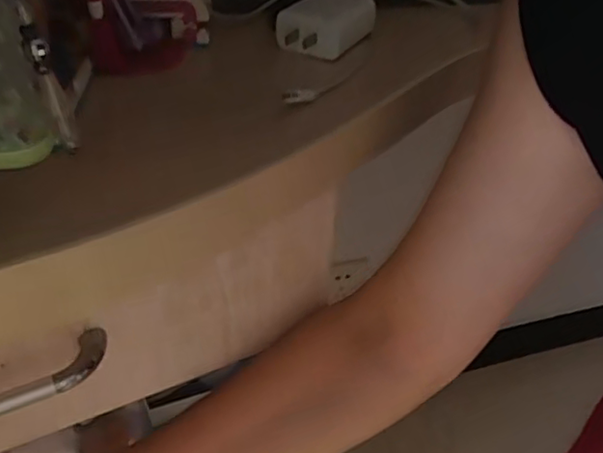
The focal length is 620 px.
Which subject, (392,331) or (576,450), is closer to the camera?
(392,331)

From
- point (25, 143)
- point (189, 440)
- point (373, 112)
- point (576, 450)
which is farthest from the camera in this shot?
point (576, 450)

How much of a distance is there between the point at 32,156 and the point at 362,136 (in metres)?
0.180

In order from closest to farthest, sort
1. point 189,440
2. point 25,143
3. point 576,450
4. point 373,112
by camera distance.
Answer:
point 25,143 → point 373,112 → point 189,440 → point 576,450

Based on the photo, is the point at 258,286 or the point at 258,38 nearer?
the point at 258,286

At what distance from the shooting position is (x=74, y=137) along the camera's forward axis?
22.9 centimetres

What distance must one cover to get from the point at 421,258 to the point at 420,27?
21.2 centimetres

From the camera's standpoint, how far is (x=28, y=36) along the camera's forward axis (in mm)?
203

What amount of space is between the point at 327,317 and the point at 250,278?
6.6 cm

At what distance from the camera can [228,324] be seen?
1.216 ft

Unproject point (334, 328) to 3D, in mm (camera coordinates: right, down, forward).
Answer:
(20, 62, 373)

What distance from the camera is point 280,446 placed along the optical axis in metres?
0.375

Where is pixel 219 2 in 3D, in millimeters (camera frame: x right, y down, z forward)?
(-59, -161, 442)

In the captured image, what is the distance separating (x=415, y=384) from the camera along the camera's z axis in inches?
14.61

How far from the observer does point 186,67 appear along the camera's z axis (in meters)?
0.379

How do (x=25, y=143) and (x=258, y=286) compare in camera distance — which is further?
(x=258, y=286)

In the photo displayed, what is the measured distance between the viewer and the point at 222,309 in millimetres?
361

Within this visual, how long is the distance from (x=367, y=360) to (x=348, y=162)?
119 mm

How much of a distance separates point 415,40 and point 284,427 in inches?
10.87

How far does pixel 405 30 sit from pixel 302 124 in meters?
0.172

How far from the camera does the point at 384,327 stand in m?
0.361

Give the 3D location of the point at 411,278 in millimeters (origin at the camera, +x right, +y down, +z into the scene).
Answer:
(61, 29, 341)

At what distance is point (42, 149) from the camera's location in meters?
0.219
